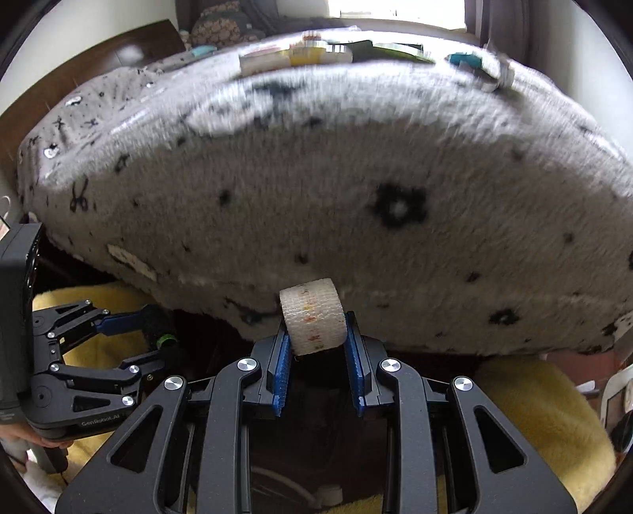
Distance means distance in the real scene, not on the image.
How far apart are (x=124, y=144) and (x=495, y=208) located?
0.320 m

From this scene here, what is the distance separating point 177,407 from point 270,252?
0.362ft

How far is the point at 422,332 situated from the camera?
0.179 metres

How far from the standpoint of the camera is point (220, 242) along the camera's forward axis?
0.520ft

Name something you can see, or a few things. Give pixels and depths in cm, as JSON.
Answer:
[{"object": "spool", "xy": [160, 330], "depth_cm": 15.2}, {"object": "white bandage roll", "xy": [313, 318], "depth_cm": 9.8}]

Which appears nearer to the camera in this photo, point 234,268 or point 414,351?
point 234,268

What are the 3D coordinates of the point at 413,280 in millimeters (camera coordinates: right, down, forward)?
(57, 12, 135)

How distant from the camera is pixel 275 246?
14.7 centimetres

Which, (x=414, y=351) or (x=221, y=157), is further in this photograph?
(x=414, y=351)

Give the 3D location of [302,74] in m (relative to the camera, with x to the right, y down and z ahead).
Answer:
(-0.010, -0.148, 0.152)

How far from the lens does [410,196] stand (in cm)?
10.9

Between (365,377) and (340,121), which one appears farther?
(340,121)

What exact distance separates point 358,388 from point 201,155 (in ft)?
0.498

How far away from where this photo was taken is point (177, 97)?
8.67 inches

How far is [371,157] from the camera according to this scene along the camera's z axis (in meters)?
0.110

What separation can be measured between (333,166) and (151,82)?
1190mm

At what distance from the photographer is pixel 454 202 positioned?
103mm

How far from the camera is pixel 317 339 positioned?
0.325ft
